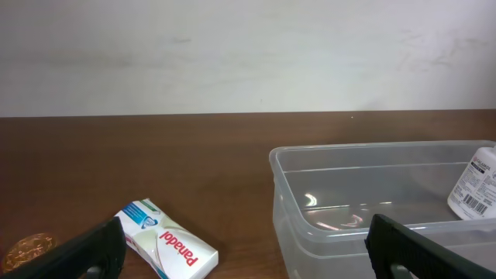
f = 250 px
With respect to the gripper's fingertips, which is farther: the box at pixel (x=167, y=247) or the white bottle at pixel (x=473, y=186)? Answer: the white bottle
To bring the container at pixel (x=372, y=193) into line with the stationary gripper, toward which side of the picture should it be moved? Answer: left
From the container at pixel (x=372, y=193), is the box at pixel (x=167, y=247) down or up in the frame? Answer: down
